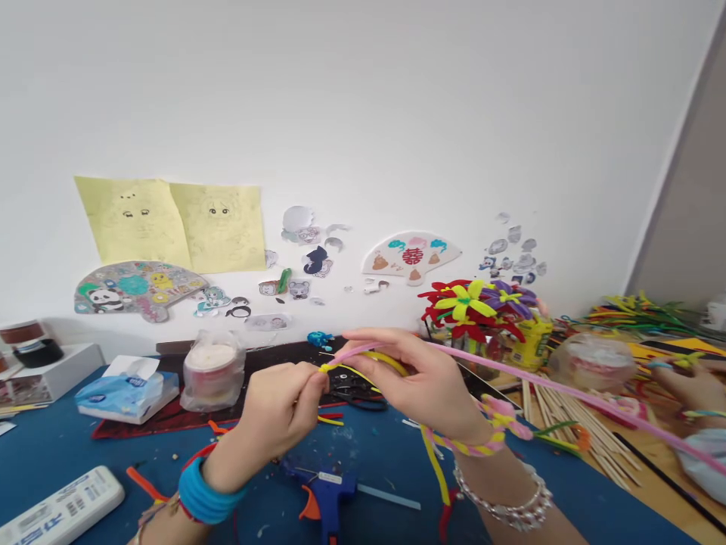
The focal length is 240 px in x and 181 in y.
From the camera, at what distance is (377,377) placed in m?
0.189

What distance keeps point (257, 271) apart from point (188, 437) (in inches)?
18.76

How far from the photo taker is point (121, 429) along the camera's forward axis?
0.315 meters

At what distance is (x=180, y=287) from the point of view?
1.811ft

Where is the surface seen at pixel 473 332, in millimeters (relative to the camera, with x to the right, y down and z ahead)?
(228, 172, 580)

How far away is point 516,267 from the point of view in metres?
1.001

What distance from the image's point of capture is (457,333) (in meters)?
0.605

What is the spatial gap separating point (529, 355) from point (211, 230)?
3.078 ft

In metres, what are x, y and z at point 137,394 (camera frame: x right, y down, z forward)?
(-0.399, 0.291, 0.339)

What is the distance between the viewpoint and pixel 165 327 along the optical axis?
1.861 ft

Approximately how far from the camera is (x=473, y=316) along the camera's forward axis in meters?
0.577

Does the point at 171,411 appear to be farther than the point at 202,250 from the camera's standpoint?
No

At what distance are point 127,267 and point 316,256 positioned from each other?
50.2 centimetres

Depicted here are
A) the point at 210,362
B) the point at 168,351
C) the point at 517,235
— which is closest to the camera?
the point at 210,362

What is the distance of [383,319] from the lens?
2.652 feet

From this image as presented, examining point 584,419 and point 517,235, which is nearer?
point 584,419

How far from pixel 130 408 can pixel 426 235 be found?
887 millimetres

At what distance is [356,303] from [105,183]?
77.1 cm

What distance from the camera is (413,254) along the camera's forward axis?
802mm

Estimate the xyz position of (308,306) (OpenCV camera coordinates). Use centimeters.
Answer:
(-16.9, 13.9, 70.9)

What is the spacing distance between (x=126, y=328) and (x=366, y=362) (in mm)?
748

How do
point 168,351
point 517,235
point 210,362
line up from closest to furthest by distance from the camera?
1. point 210,362
2. point 168,351
3. point 517,235
